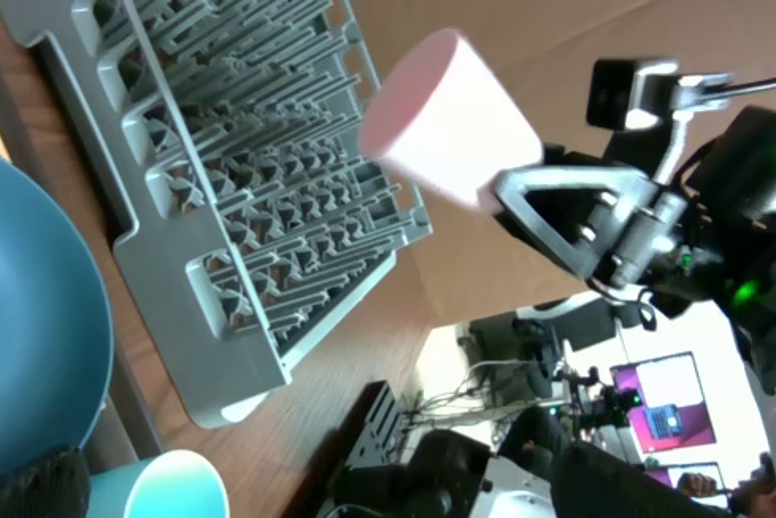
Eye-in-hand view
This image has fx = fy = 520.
For the pink cup located at [448, 132], the width is 7.5 centimetres.
Measured from the camera, the pink cup located at [448, 132] is 24.4 centimetres away.
